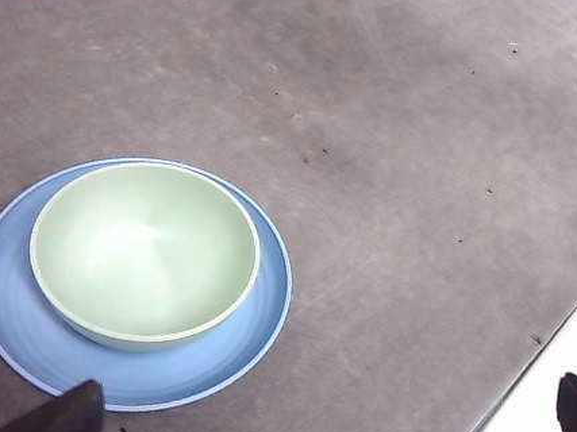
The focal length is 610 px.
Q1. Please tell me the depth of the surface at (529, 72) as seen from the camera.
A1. That's 73.3 centimeters.

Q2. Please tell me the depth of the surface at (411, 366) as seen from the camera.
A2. That's 44.2 centimeters.

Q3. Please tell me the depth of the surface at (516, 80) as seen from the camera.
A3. That's 71.6 centimeters.

